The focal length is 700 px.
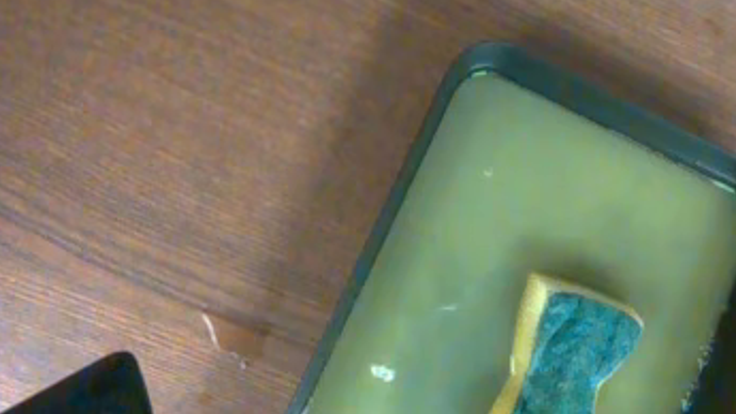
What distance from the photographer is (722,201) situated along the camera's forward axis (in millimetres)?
335

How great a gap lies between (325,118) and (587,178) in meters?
0.134

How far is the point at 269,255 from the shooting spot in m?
0.344

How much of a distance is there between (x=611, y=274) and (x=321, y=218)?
146mm

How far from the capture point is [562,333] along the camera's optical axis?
315 millimetres

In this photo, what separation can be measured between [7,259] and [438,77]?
21.2 cm

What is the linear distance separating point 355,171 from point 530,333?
0.373 feet

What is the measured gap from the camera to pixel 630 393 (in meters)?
0.338

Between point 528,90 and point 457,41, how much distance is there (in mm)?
44

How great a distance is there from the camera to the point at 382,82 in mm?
344

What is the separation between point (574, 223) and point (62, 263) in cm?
23.9

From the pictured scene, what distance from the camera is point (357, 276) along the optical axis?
1.050ft

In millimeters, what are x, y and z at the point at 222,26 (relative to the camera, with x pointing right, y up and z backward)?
(-69, 88, -345)

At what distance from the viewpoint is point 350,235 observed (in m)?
0.344

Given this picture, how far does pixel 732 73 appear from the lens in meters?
0.341

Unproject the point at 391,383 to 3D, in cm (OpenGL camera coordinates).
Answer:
(1.3, -8.3, -34.0)

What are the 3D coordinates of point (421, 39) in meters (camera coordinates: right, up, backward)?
(0.027, 0.084, -0.344)

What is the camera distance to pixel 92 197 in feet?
1.135
